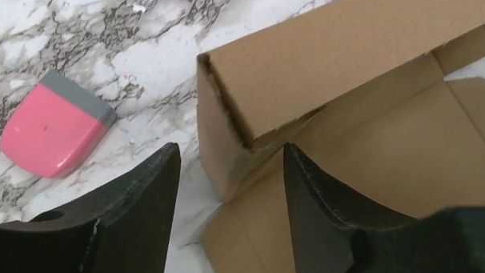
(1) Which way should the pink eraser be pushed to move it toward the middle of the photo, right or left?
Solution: right
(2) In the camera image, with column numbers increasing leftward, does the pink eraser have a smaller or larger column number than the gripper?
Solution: larger
